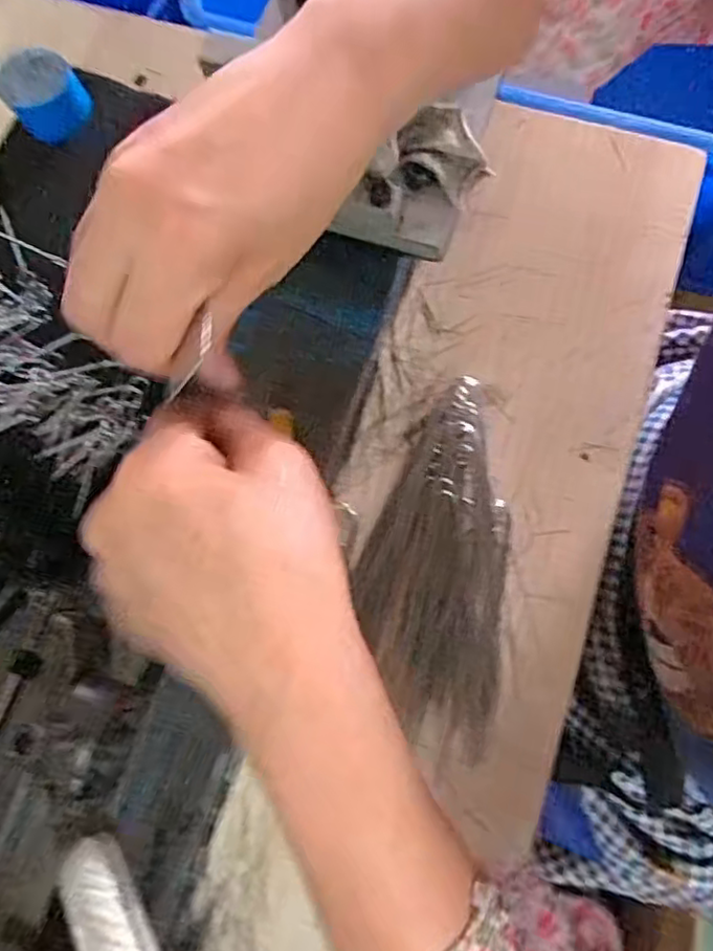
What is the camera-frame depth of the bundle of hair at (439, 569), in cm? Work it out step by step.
Edge pixels: (444, 389), (417, 738)
Actual size across the view ≈ 20.0 cm
Size in pixels = √((444 − 417)² + (738 − 389)²) = 350 px
Focal length ≈ 670 px
Distance = focal length × actual size ÷ size in pixels = 670 × 20.0 ÷ 350 = 38.3 cm
